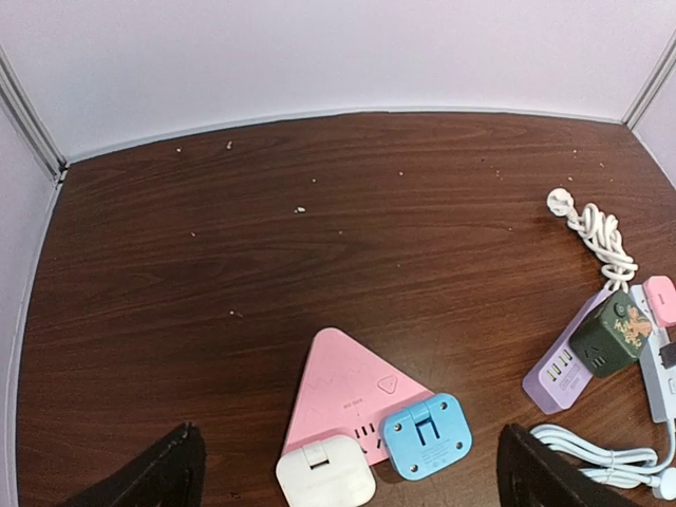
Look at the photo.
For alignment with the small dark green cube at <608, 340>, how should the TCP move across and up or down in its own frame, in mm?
right: 227 mm; down: 78 mm
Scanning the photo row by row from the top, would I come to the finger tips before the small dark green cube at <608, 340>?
no
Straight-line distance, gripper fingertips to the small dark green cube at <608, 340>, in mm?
277 mm
